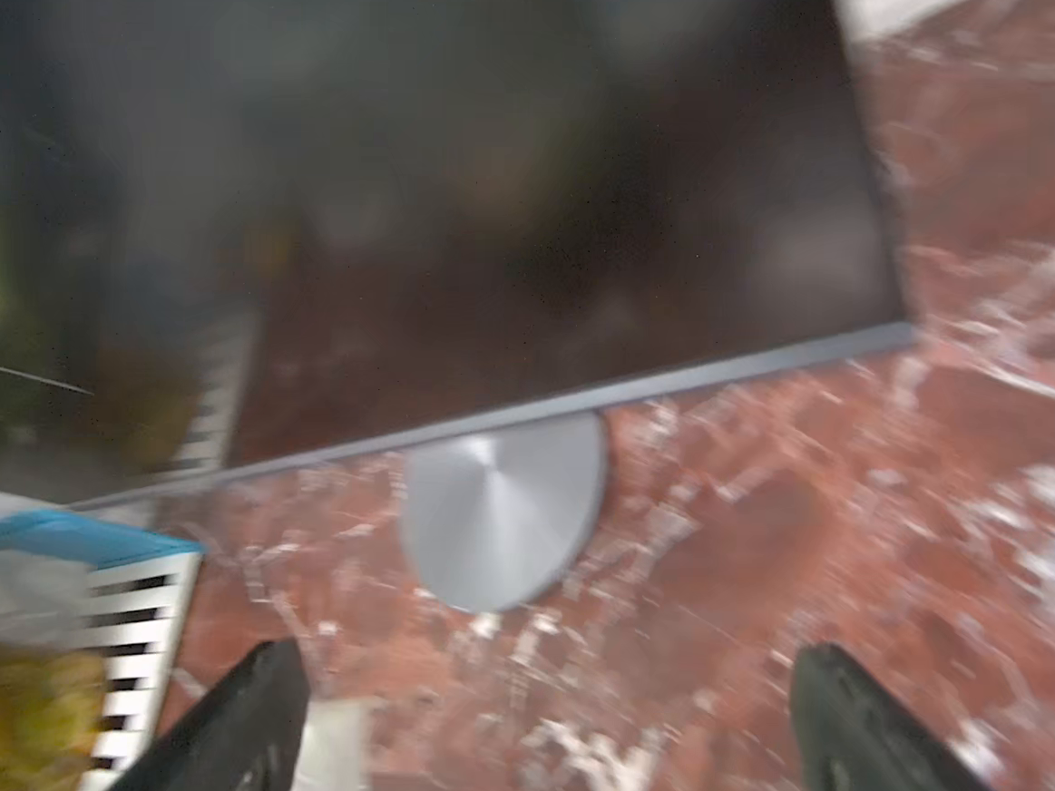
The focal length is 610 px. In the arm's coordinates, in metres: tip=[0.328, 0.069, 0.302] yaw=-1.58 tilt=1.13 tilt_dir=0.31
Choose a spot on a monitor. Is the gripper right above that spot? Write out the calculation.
Monitor: pixel (353, 100)
Where the gripper would land: (875, 724)
Offset right in the picture ~ -0.032 m
Offset up in the picture ~ 0.109 m
Picture right, in the arm's axes = (cos(yaw), sin(yaw)) = (cos(-1.58), sin(-1.58)) = (-0.009, -1.000)
Picture up, in the arm's axes = (-sin(yaw), cos(yaw)) = (1.000, -0.009)
Move = offset right * picture right + offset up * picture up = -0.032 * (-0.009, -1.000) + 0.109 * (1.000, -0.009) = (0.109, 0.031) m
Goal = tip + move = (0.328, 0.069) + (0.109, 0.031) = (0.437, 0.100) m
Length of the move = sqrt(0.109**2 + 0.031**2) = 0.113 m
Lined up (within 0.02 m)? 0.113 >= 0.02, so no
